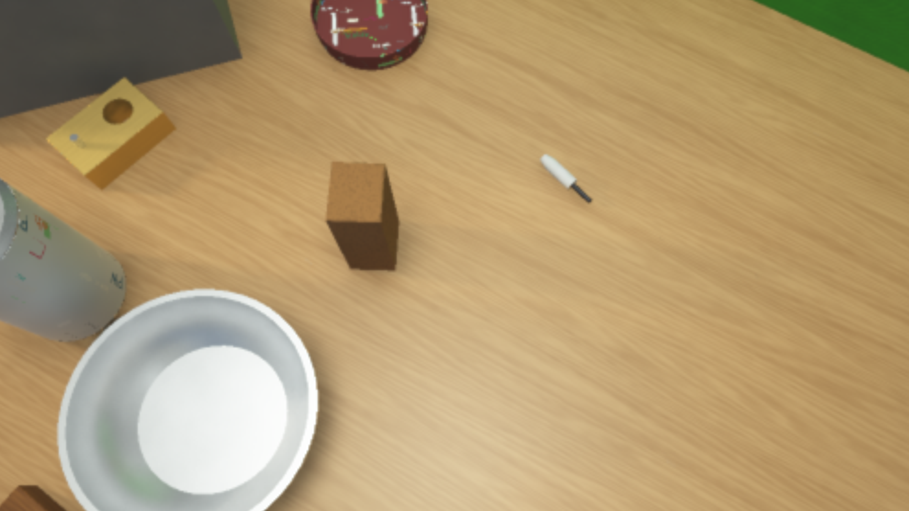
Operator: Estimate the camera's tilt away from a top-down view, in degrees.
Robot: 20 degrees
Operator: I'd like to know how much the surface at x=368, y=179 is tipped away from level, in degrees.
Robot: 0 degrees
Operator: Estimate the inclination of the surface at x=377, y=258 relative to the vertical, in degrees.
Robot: 0 degrees
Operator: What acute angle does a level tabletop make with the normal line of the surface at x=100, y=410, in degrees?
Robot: 33 degrees
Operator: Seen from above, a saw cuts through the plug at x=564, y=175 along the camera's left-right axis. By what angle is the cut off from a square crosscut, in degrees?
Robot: 40 degrees
